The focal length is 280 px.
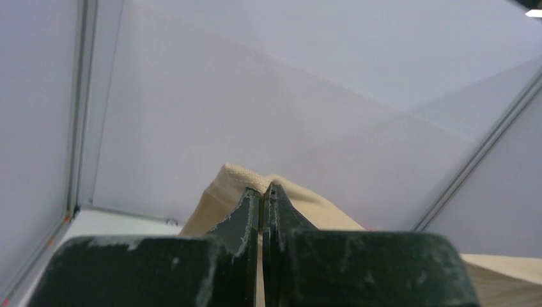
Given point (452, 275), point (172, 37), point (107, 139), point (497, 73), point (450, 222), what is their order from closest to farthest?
point (452, 275), point (172, 37), point (107, 139), point (497, 73), point (450, 222)

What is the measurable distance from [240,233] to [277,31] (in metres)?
0.692

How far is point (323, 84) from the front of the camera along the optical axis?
2.522 feet

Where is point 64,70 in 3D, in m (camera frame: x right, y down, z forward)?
(-0.443, -0.180, 0.586)

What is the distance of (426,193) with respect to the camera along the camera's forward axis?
1.024 metres

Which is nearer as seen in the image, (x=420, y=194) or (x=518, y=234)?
(x=518, y=234)

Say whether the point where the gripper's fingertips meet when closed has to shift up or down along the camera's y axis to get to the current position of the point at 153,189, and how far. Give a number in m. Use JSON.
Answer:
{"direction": "down", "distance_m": 0.091}

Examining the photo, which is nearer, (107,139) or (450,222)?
(107,139)

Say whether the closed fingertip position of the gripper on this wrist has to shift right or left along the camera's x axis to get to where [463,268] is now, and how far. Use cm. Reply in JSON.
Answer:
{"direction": "right", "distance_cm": 2.6}

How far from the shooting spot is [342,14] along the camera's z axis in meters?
0.691

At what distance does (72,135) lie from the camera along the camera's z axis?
2.324 ft

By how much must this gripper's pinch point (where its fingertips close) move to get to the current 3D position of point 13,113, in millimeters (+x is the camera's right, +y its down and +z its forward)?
(-429, -86, 309)

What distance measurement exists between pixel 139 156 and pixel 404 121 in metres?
0.812

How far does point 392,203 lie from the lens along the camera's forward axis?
101.9 cm

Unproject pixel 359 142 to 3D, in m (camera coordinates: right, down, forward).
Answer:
(0.281, -0.037, 0.874)

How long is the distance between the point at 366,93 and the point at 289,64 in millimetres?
249

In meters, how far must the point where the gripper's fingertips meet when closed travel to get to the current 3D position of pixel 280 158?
0.713

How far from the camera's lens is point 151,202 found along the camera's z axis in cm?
86.9

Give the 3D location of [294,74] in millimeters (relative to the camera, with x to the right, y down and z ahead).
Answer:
(63, -214, 744)

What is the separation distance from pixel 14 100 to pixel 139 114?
0.958 feet

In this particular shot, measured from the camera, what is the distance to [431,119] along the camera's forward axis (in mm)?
878

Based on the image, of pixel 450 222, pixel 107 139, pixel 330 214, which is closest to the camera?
pixel 330 214

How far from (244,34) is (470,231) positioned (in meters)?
0.961

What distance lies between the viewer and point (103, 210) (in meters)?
0.828

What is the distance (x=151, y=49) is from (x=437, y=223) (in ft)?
3.691

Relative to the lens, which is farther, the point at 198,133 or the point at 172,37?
the point at 198,133

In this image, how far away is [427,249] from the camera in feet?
0.107
